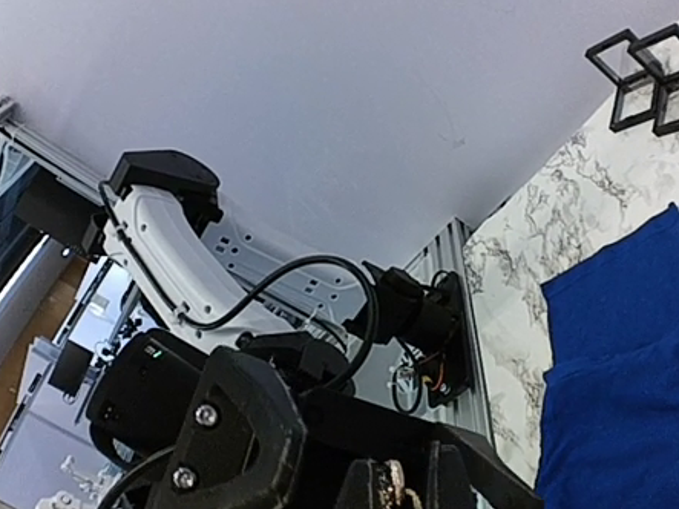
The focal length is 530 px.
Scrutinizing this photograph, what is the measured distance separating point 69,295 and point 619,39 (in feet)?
17.161

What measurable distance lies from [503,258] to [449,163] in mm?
184

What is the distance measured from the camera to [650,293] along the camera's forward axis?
1.302 ft

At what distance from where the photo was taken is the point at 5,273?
14.280ft

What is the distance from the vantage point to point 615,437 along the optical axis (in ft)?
1.161

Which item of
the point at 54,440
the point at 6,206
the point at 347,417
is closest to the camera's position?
the point at 347,417

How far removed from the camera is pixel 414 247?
0.854 m

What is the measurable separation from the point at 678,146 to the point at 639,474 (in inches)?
12.73

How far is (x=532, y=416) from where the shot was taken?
0.460 meters

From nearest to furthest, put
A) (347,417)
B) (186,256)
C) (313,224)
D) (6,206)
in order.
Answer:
(347,417)
(186,256)
(313,224)
(6,206)

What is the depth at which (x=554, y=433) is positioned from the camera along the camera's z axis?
41.2 cm

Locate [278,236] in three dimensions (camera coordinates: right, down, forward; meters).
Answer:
(-0.063, -0.018, 0.539)

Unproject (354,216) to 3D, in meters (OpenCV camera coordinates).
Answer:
(0.024, -0.059, 0.826)

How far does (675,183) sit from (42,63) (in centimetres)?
86.8

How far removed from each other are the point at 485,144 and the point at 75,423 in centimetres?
341.9

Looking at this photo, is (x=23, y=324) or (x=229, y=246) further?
(x=23, y=324)

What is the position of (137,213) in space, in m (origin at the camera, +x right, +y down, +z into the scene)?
(-0.157, -0.029, 0.388)

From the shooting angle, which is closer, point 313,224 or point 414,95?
point 414,95

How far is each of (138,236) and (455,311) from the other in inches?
16.07

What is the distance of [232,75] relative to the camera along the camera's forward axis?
699mm

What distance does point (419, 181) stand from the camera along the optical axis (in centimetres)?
77.7

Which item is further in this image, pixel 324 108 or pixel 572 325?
pixel 324 108

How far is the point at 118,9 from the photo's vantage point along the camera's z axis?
2.118 feet
